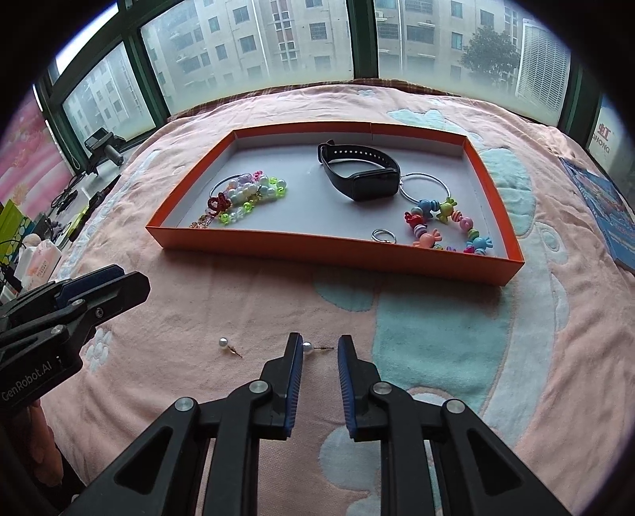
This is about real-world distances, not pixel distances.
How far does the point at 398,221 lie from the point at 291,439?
168mm

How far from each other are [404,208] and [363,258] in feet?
0.243

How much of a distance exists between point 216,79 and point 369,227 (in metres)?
0.645

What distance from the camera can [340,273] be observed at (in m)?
0.161

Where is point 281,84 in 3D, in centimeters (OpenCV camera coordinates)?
(-9.4, -48.1, 47.6)

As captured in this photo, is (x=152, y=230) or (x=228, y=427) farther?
(x=152, y=230)

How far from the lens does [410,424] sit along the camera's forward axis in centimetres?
6.0

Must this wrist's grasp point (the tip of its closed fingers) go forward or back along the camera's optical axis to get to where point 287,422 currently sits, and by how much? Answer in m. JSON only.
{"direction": "back", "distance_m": 0.061}

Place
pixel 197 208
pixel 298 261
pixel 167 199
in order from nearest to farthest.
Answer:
pixel 298 261
pixel 167 199
pixel 197 208

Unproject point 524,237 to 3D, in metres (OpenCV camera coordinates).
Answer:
(0.186, -0.034, 0.161)

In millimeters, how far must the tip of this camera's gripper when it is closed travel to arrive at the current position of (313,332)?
12

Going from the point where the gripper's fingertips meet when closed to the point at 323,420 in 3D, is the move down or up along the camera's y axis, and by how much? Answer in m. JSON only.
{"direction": "down", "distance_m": 0.039}

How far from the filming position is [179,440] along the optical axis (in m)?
0.049

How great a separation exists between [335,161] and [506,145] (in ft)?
0.955

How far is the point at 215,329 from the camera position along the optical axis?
0.486 ft

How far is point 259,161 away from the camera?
264mm

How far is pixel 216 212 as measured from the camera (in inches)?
8.31

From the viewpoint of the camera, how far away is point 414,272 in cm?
14.9

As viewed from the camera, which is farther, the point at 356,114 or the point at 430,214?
the point at 356,114

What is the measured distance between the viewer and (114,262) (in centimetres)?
20.5

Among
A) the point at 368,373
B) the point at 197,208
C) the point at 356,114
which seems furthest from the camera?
the point at 356,114

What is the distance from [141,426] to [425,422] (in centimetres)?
16.9

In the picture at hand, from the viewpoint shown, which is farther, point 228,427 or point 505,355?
point 505,355

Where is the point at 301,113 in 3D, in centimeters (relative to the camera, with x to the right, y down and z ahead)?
(-3.0, -27.9, 35.7)

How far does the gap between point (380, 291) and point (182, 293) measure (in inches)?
5.72

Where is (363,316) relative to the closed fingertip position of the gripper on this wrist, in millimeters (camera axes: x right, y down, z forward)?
(25, -12, 13)

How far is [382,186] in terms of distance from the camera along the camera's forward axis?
19.0cm
